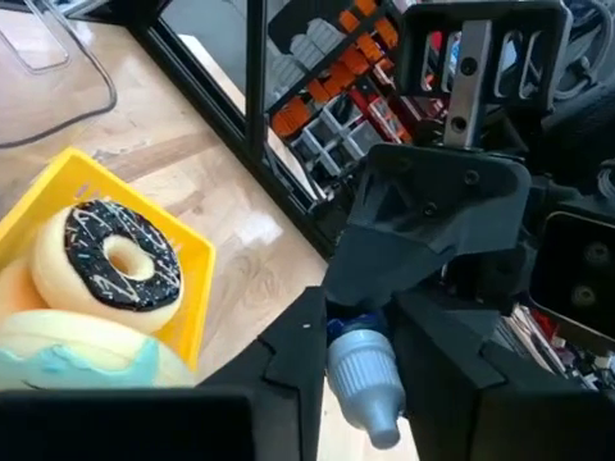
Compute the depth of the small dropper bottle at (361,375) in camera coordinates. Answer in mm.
About 89 mm.
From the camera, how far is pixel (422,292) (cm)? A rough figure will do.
About 14 cm.
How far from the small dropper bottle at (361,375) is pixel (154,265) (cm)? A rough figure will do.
About 17 cm.
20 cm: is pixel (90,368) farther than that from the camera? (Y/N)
N.
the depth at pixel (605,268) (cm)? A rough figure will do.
About 15 cm.
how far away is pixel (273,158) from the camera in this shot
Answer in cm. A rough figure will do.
About 53 cm.
